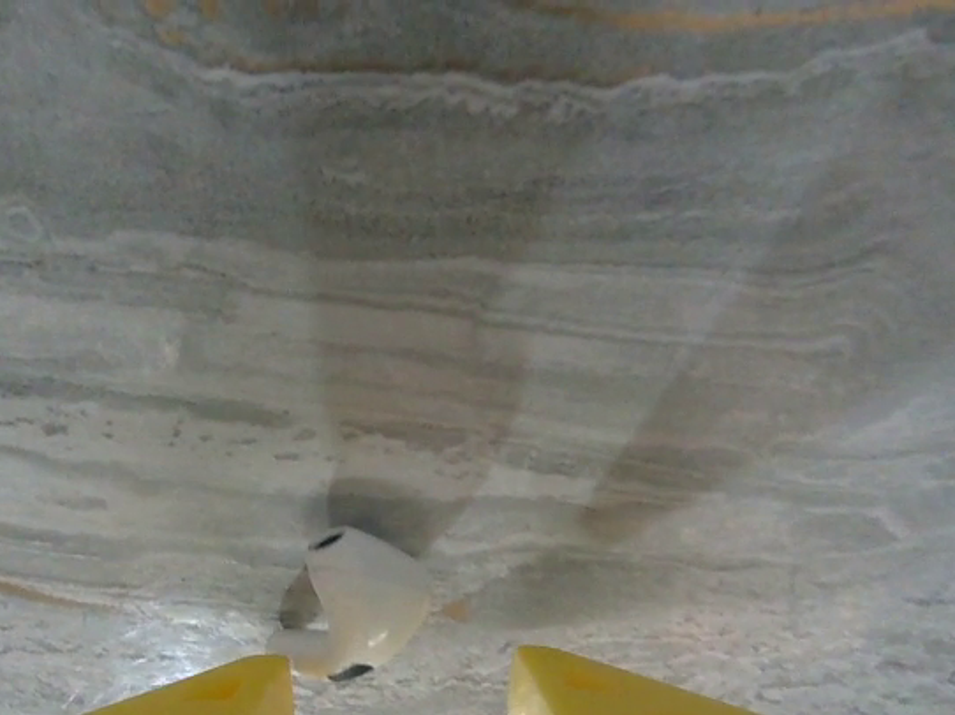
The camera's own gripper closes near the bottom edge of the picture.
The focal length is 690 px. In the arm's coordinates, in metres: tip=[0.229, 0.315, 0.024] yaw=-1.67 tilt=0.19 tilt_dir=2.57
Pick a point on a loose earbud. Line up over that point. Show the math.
Loose earbud: at (362, 603)
Spot straight below the gripper: (407, 625)
Error right in the picture ≈ -0.005 m
Error up in the picture ≈ 0.018 m
Picture right, in the arm's axes = (cos(yaw), sin(yaw)) = (cos(-1.67), sin(-1.67)) = (-0.099, -0.995)
Picture up, in the arm's axes = (-sin(yaw), cos(yaw)) = (0.995, -0.099)
Move = error right · picture right + error up · picture up = -0.005 · (-0.099, -0.995) + 0.018 · (0.995, -0.099) = (0.018, 0.003) m
Target = tip + move = (0.229, 0.315) + (0.018, 0.003) = (0.247, 0.318) m
Distance to move = √(0.018² + 0.003²) = 0.018 m
Lined up already (within 0.02 m)? 0.018 < 0.02, so yes
